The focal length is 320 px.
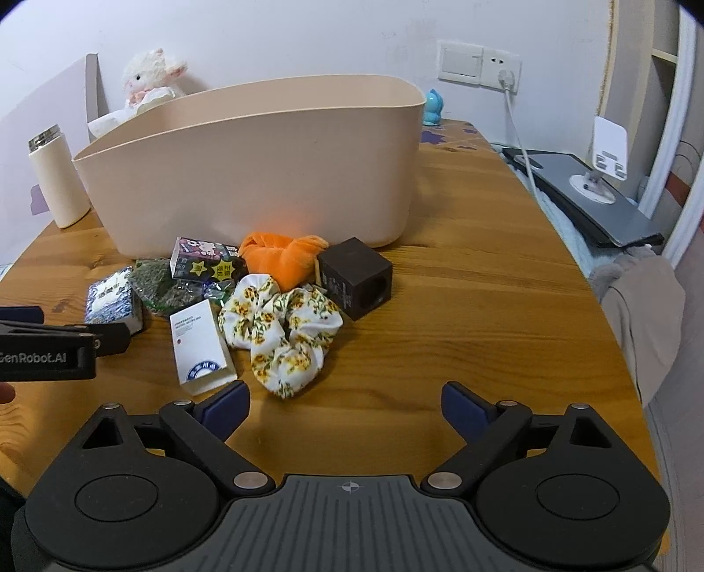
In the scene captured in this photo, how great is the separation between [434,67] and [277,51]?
317 millimetres

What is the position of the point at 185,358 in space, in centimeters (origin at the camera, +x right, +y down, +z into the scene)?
(-9.9, 2.9, 17.9)

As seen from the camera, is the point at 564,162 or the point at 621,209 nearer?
the point at 621,209

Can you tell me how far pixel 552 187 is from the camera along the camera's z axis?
0.467 metres

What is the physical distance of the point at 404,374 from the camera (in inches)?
7.41

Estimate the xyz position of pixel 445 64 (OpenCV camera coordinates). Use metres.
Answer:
(0.190, -0.487, 0.499)

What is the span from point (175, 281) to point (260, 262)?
0.067 meters

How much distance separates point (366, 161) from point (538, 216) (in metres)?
0.232

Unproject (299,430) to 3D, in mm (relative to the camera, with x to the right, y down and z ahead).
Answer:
(-27, 64, 165)

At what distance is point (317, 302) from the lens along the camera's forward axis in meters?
0.184

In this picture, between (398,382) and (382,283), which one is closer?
(398,382)

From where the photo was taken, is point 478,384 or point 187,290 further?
point 187,290

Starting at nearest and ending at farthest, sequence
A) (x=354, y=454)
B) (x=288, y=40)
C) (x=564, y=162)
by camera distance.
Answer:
(x=354, y=454), (x=288, y=40), (x=564, y=162)

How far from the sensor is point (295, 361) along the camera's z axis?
17.5 cm

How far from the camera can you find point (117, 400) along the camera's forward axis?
0.563 feet

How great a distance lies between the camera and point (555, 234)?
29.0 centimetres

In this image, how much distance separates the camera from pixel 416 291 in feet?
0.770

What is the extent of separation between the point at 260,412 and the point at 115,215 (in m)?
0.209

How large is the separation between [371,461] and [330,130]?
7.35 inches

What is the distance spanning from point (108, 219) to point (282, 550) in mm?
297

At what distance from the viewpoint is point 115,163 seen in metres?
0.178

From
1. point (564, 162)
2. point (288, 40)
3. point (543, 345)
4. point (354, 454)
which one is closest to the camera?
point (354, 454)

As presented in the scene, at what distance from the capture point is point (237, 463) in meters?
0.063
